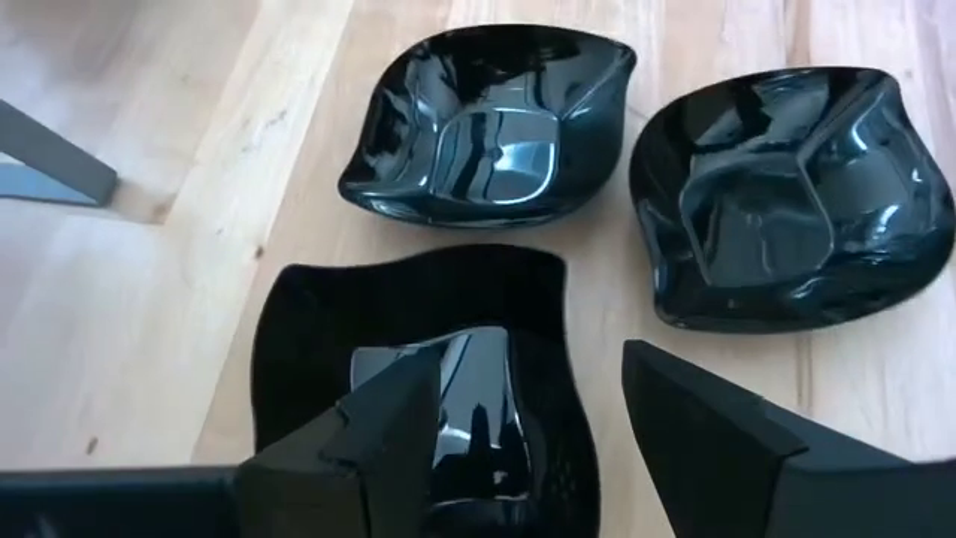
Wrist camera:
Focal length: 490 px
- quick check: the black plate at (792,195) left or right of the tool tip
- Right
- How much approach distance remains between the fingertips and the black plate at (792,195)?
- ~4.2 centimeters
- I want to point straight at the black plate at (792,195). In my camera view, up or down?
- Up
